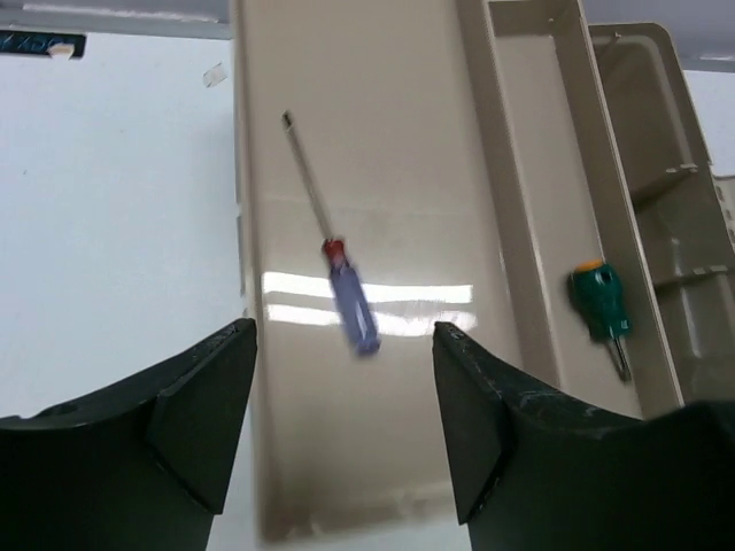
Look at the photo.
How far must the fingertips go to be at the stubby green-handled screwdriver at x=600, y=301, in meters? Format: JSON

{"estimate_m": 0.263}

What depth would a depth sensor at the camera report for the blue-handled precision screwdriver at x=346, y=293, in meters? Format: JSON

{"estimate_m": 0.266}

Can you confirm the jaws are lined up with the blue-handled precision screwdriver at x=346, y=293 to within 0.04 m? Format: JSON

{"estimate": false}

